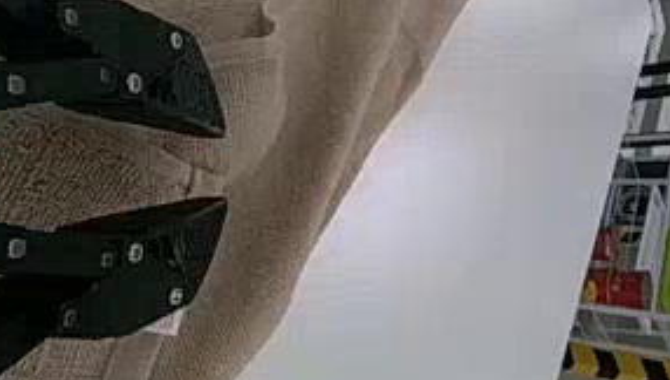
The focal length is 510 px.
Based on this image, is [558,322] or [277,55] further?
[558,322]

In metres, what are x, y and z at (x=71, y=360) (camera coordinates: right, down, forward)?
(-0.101, 0.066, 0.215)

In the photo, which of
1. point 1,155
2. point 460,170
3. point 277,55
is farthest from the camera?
point 460,170

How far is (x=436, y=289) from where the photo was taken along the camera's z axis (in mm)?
396

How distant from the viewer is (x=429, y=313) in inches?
15.38

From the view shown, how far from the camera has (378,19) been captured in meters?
0.294

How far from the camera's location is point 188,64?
175 mm

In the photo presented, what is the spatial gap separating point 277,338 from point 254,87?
14.1cm

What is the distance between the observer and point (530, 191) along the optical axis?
505 mm

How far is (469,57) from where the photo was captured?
17.23 inches

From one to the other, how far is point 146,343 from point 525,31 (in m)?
0.461

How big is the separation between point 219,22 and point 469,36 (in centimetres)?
26.2

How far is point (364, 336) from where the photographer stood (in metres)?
0.342

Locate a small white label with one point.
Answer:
(162, 322)

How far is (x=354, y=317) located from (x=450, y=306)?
0.108 m

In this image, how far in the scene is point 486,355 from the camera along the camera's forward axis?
0.442 m

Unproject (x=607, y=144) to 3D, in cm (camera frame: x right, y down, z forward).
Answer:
(37.8, -6.2, 66.0)

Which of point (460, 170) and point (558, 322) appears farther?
point (558, 322)
